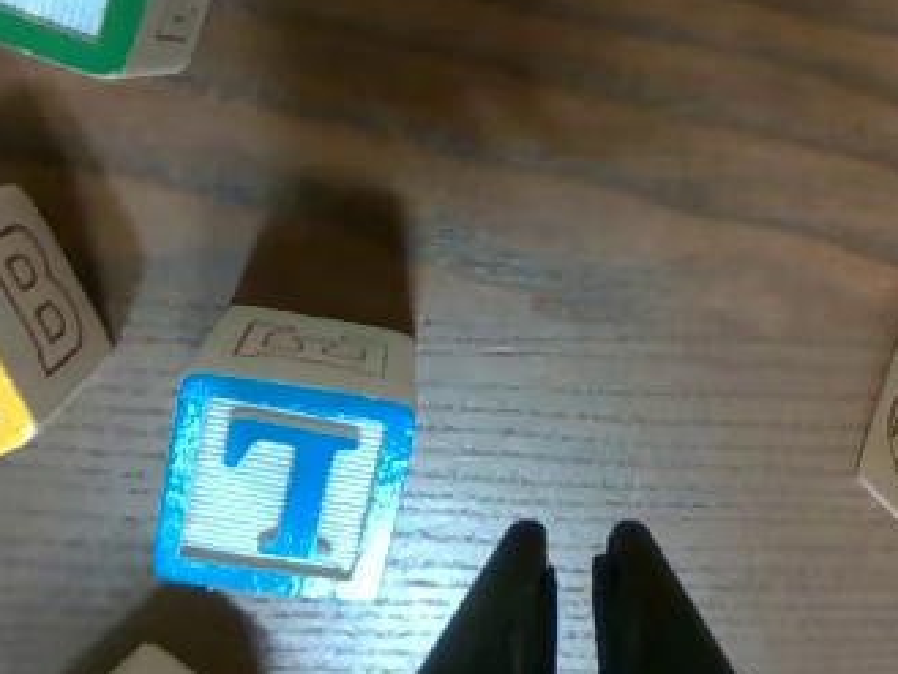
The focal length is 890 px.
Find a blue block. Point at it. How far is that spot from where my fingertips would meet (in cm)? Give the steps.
Where the fingertips would meet: at (559, 573), depth ≈ 9.5 cm
Blue block: at (285, 451), depth ≈ 11.4 cm
Ahead = object depth − fingertip depth = 11.4 − 9.5 = 1.9 cm
Right of the fingertips ≈ -3.6 cm
Down from the fingertips ≈ -0.9 cm
Distance = √(ahead² + right² + down²) = √(1.9² + (-3.6)² + (-0.9)²) = 4.2 cm
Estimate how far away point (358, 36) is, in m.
0.133
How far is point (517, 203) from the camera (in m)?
0.143
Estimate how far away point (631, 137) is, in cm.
14.3
